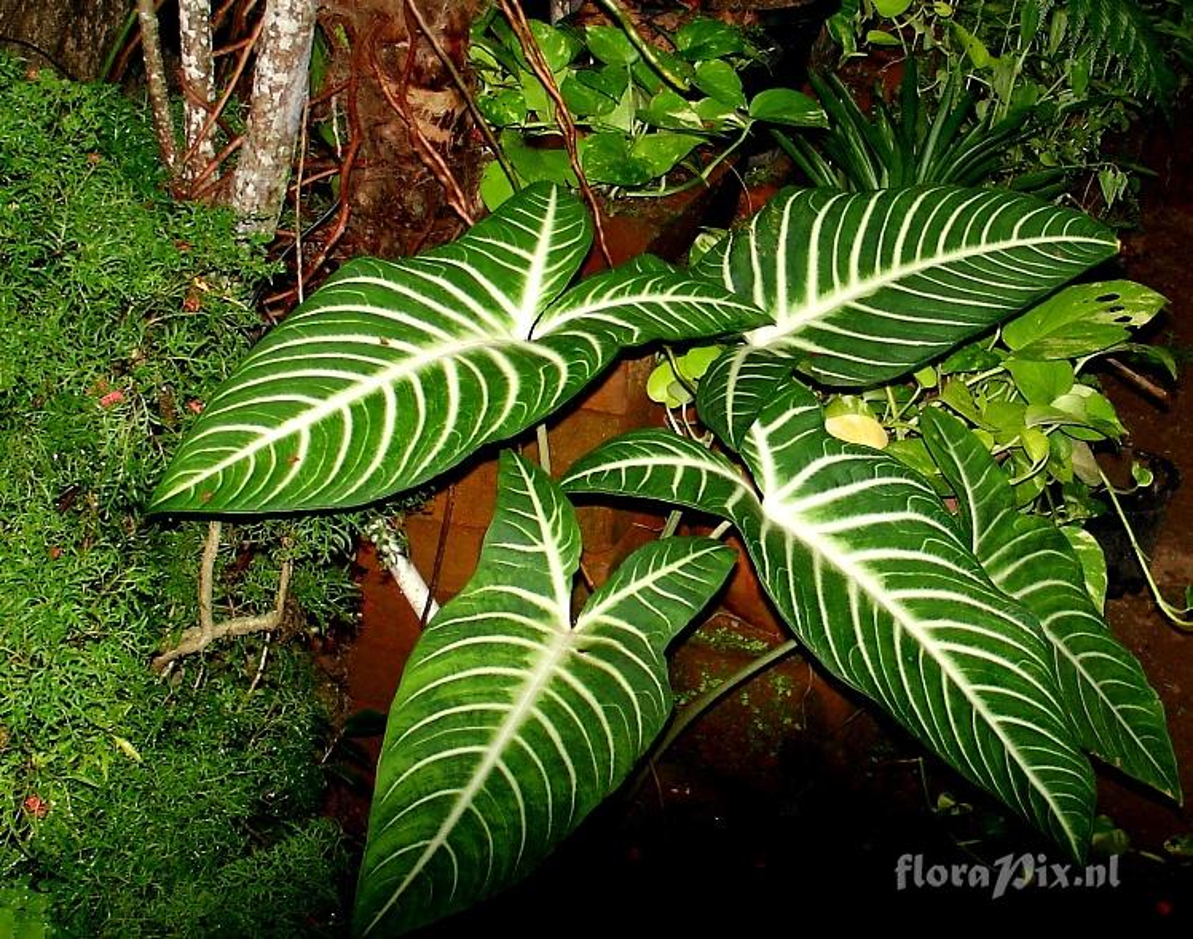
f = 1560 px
Q: please estimate depth for the large green leaf at (431, 361)
Measure in inches.
A: 38.3
